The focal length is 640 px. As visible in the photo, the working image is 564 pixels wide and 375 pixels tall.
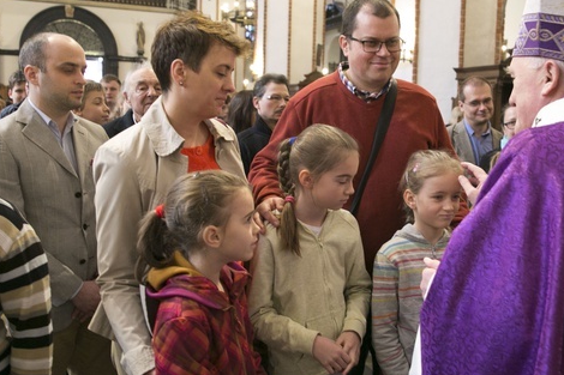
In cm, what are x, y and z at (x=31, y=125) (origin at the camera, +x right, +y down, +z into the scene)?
(-95, -24, 257)

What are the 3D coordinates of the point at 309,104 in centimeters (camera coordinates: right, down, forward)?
(11, -33, 254)

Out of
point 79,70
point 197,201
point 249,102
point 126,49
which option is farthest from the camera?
point 126,49

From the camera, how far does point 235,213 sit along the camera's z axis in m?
1.78

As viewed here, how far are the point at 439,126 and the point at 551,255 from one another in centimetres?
144

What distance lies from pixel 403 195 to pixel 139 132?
3.14 feet

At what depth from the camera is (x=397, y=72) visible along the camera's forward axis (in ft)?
29.4

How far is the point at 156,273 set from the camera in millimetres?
1778

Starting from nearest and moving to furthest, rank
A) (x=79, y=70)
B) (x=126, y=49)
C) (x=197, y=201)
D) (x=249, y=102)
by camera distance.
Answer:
(x=197, y=201) → (x=79, y=70) → (x=249, y=102) → (x=126, y=49)

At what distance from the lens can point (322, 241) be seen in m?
2.21

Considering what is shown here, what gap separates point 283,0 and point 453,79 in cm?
703

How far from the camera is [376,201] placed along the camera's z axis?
8.10 ft

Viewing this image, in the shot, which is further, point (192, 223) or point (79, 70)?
point (79, 70)

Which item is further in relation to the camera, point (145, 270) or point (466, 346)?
point (145, 270)

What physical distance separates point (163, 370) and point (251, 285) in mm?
540

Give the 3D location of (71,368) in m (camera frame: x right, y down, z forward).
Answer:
(-0.82, 0.71, 2.61)

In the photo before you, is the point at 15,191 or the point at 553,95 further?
the point at 15,191

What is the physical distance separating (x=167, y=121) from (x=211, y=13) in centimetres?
2030

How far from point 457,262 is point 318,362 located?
2.91 ft

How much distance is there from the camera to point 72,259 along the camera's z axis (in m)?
2.58

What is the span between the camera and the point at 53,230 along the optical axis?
8.41 feet

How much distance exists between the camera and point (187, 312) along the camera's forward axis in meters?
1.68

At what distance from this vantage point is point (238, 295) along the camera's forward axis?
1.94 meters
